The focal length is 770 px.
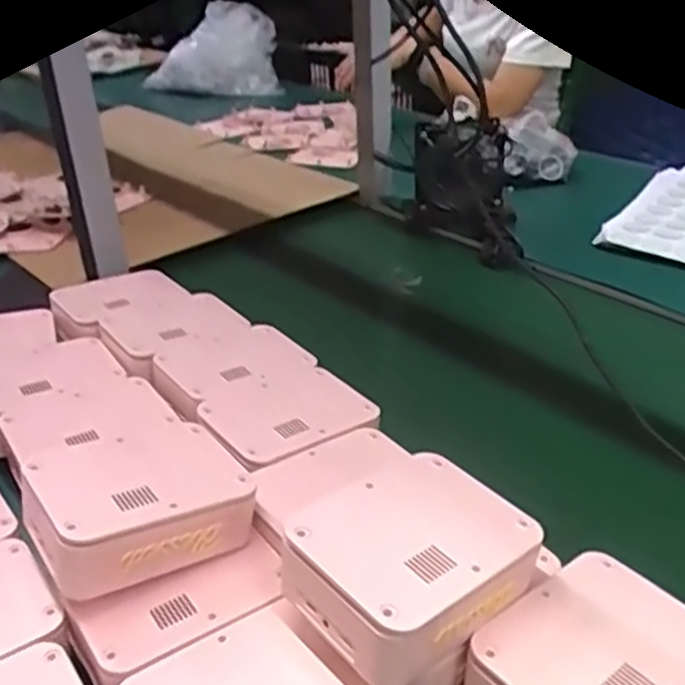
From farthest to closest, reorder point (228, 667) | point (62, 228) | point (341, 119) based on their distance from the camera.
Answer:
point (341, 119), point (62, 228), point (228, 667)

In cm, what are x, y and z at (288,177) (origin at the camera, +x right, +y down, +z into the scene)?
(-9.1, -27.6, 128.8)

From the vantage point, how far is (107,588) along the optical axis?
452mm

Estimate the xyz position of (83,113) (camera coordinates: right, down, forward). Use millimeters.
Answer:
(-273, -242, 810)

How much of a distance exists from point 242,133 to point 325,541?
115.7 centimetres

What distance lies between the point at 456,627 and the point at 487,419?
798 mm

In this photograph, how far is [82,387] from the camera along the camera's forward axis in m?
0.664

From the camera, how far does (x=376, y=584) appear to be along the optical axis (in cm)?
38.7

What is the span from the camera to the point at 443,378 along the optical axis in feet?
3.781

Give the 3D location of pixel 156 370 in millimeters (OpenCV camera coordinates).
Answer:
(-166, 25, 689)

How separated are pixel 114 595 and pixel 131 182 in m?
0.877

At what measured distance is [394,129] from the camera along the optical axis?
3.642ft

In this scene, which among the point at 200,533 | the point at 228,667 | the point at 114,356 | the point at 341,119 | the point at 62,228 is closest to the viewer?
the point at 228,667

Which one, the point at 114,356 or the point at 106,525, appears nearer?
the point at 106,525

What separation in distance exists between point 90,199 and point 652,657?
714 mm

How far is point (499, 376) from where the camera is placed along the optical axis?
1.163 m

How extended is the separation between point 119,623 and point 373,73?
81.8 centimetres

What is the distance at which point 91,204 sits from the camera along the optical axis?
0.863 meters

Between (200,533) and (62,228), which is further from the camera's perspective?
(62,228)

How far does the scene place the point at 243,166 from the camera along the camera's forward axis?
1.286 m

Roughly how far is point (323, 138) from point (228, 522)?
1045 millimetres

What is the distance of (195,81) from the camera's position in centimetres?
176.5

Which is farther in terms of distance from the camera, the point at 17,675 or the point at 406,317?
the point at 406,317
